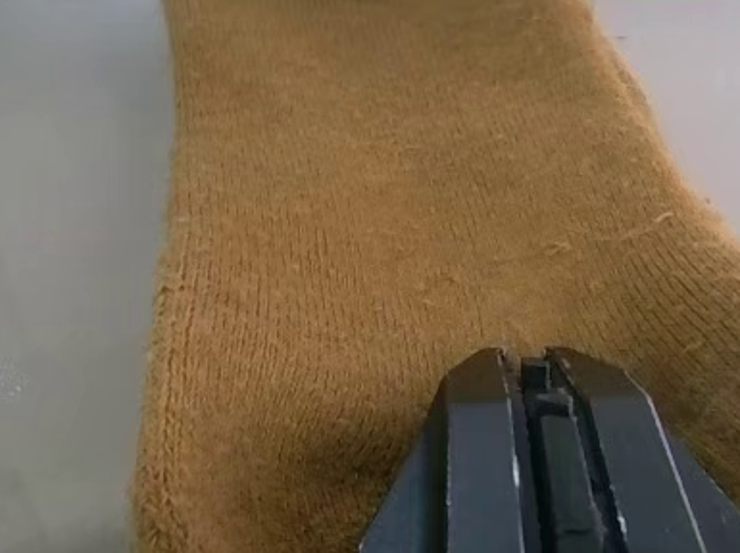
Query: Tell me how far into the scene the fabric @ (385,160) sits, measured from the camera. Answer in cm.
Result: I'd estimate 12.6 centimetres.
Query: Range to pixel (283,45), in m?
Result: Looks like 0.143 metres.
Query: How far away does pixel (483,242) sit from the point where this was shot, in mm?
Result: Its depth is about 115 millimetres.
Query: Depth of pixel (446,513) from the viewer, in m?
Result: Its depth is about 0.064 metres.
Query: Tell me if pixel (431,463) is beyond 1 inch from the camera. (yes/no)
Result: yes
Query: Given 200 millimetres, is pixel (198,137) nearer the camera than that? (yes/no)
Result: yes
